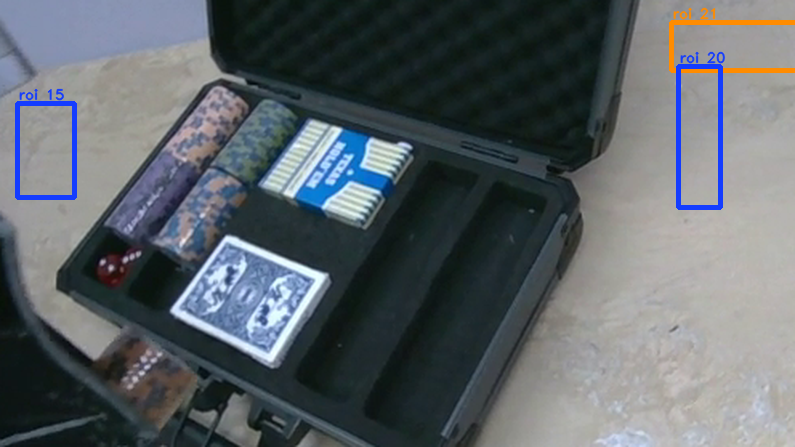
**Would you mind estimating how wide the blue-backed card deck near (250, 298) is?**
6.5 cm

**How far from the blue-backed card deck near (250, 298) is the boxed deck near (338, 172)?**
10.6 cm

